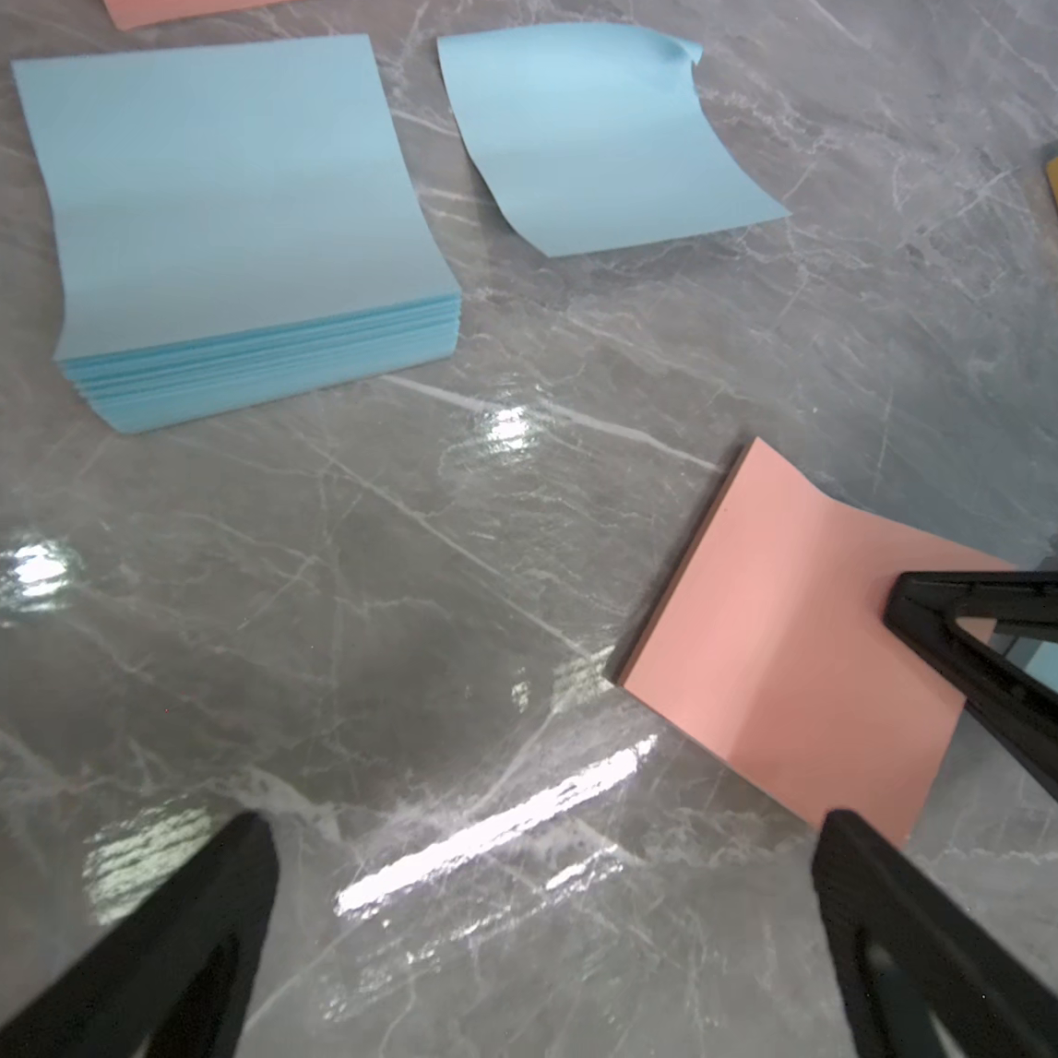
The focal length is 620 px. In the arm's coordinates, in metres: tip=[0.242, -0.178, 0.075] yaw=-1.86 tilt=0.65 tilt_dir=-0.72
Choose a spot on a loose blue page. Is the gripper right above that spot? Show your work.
Loose blue page: at (595, 143)
Where the gripper would land: (474, 738)
Gap right in the picture ≈ 0.031 m
Gap up in the picture ≈ 0.150 m
Picture right, in the arm's axes = (cos(yaw), sin(yaw)) = (cos(-1.86), sin(-1.86)) = (-0.285, -0.958)
Picture up, in the arm's axes = (-sin(yaw), cos(yaw)) = (0.958, -0.285)
Move = gap right * picture right + gap up * picture up = 0.031 * (-0.285, -0.958) + 0.150 * (0.958, -0.285) = (0.135, -0.072) m
New position = tip + move = (0.242, -0.178) + (0.135, -0.072) = (0.377, -0.250) m
Distance to move = sqrt(0.135^2 + (-0.072)^2) = 0.153 m
Lined up (within 0.02 m)? 0.153 >= 0.02, so no
